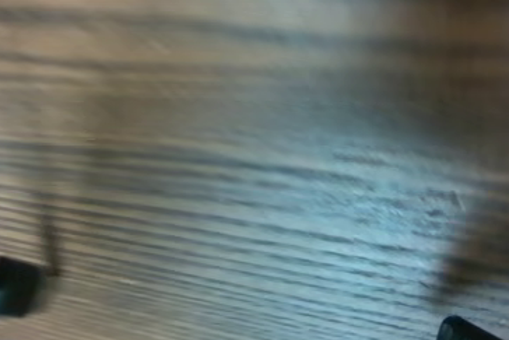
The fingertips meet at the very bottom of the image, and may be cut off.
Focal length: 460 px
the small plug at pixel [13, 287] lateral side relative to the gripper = Left.
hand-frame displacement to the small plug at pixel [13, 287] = Left by 6.9 cm / down by 2.9 cm / forward by 5.1 cm.
